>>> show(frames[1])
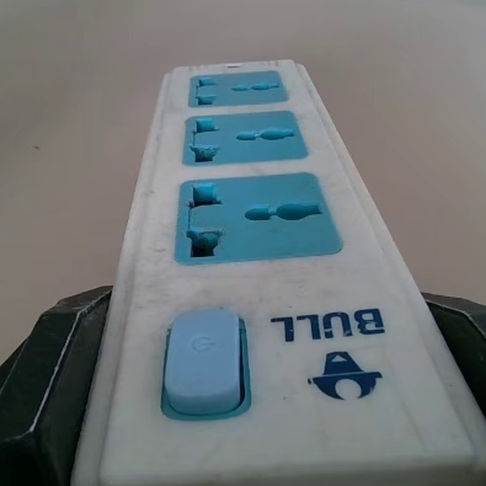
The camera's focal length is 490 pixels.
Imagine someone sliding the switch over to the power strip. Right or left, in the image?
Right

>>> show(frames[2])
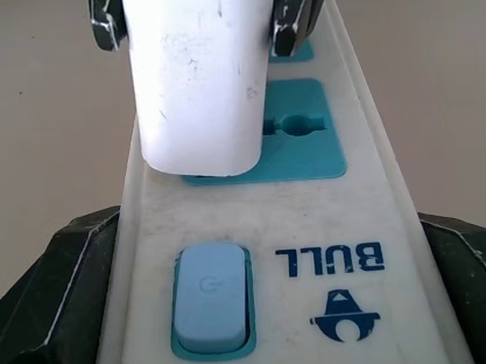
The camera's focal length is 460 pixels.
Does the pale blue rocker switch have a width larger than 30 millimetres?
No

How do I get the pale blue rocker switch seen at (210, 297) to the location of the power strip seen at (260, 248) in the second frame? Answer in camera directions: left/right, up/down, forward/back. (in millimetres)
9 millimetres to the right, then 6 millimetres up, then 9 millimetres forward

